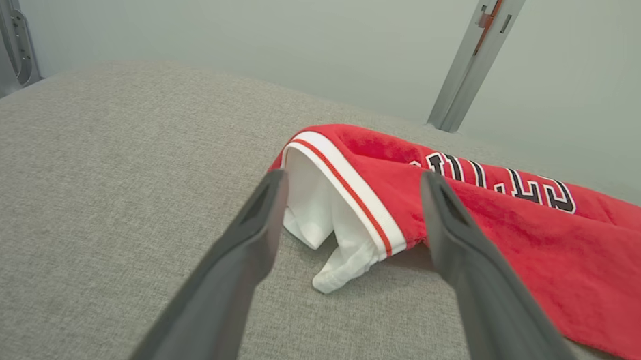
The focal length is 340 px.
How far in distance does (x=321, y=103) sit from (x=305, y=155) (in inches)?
9.24

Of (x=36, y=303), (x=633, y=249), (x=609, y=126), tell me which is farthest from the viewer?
(x=609, y=126)

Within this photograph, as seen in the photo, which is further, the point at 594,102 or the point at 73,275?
the point at 594,102

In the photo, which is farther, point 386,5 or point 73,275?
point 386,5

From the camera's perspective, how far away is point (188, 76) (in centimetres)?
40.9

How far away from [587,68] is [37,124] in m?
0.85

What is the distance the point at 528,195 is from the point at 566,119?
1.883 ft

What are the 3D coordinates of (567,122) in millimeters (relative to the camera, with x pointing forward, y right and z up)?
(671, 535, 124)

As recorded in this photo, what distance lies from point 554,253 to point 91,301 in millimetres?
299

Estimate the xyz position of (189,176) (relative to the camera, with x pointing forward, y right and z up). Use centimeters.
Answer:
(26.4, -10.1, 0.3)

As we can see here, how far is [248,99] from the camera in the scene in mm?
382

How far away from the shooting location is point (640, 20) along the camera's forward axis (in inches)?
21.01

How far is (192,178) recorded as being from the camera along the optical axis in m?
0.26

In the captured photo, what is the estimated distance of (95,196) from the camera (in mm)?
234

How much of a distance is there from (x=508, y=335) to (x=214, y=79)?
1.372 ft

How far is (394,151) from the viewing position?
0.780 ft

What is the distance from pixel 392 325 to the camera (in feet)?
0.66

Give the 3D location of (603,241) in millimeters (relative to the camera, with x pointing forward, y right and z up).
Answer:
(231, 210, -47)

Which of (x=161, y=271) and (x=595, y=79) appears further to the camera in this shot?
(x=595, y=79)

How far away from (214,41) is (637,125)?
0.93 meters

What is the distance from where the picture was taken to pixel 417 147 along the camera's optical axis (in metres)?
0.25

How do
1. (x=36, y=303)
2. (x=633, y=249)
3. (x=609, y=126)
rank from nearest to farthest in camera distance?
(x=36, y=303) → (x=633, y=249) → (x=609, y=126)

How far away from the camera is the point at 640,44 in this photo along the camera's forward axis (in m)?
0.56
